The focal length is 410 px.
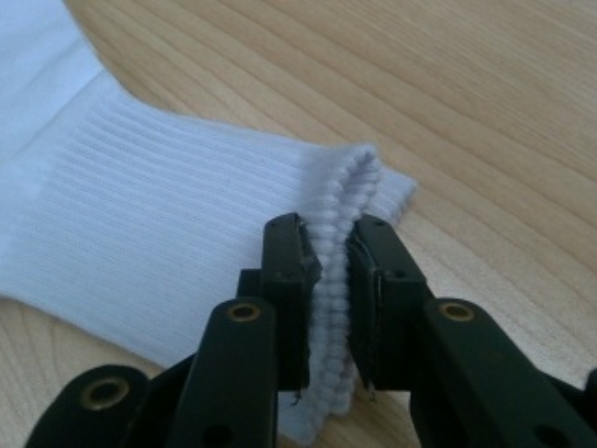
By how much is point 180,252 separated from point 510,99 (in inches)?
4.58

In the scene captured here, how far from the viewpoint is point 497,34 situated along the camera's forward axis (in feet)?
0.481

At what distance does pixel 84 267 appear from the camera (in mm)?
107

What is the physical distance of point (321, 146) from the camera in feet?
0.401

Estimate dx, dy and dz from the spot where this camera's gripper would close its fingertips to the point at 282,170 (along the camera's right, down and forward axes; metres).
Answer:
(-0.010, -0.021, 0.001)

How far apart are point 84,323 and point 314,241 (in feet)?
0.208

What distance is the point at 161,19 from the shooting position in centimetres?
16.5

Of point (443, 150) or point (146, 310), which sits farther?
point (443, 150)

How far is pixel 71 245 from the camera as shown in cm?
11.0

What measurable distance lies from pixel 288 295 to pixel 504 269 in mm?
73

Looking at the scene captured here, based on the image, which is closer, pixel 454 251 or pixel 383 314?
pixel 383 314

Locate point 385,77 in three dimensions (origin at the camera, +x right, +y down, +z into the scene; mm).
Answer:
(31, -52, 144)

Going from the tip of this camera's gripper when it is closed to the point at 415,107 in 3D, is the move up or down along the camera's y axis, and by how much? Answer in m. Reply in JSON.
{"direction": "up", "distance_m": 0.046}

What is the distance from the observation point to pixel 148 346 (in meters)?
0.096

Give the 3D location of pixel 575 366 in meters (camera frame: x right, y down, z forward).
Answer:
(0.070, 0.036, 0.104)

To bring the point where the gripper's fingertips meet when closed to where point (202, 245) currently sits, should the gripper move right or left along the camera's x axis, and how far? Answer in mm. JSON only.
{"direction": "left", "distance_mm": 31}

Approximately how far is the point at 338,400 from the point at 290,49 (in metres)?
0.123

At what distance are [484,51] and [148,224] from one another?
12.8cm

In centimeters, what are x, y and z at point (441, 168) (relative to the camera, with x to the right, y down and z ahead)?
(4.5, -1.7, 12.8)

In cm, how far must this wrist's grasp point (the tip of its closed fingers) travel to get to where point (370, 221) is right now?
2.2

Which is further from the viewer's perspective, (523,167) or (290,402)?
(523,167)

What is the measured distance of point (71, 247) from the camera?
0.361ft

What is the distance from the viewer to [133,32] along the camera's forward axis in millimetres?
164

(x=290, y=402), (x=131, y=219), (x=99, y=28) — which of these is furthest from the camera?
(x=99, y=28)

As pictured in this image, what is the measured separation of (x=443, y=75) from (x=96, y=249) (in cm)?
12.5

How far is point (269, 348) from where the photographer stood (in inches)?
2.36

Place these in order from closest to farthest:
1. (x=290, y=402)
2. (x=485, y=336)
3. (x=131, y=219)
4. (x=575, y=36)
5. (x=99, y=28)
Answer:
(x=485, y=336), (x=290, y=402), (x=131, y=219), (x=575, y=36), (x=99, y=28)
